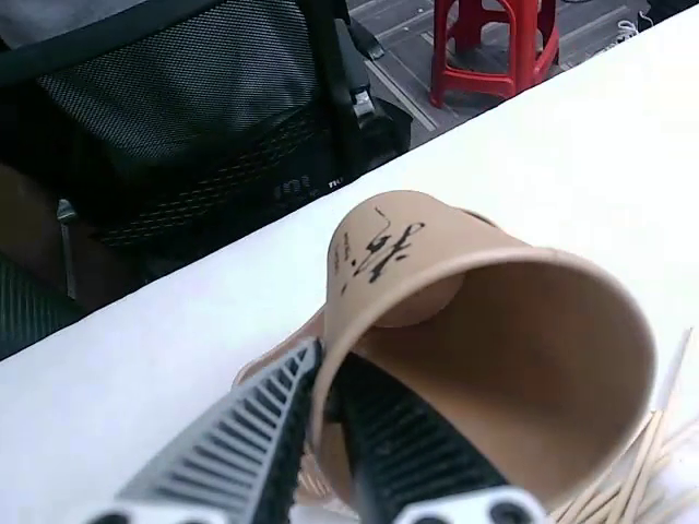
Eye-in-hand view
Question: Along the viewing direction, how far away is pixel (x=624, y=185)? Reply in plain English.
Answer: The estimated depth of pixel (x=624, y=185) from the camera is 43.7 cm.

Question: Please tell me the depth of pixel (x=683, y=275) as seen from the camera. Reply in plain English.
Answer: The z-distance from the camera to pixel (x=683, y=275) is 38.2 cm.

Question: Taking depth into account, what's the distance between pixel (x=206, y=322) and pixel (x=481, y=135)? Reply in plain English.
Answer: In the real scene, pixel (x=206, y=322) and pixel (x=481, y=135) are separated by 32.8 cm, point to point.

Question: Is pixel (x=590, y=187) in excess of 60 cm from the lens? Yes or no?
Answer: no

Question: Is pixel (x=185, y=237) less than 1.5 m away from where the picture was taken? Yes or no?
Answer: yes

